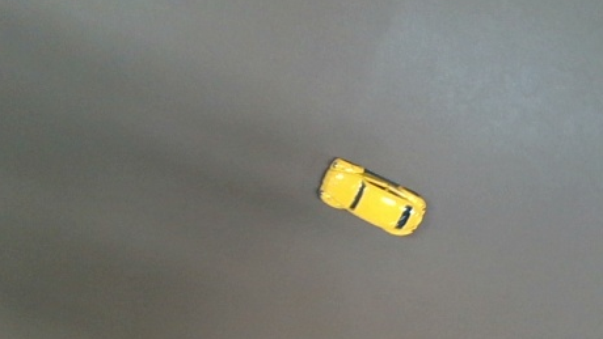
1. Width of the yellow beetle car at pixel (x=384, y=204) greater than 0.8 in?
Yes.
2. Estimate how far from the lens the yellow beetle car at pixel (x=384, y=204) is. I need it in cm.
The depth is 48.6 cm.
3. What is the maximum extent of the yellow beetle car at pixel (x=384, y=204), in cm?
Probably 10.4 cm.
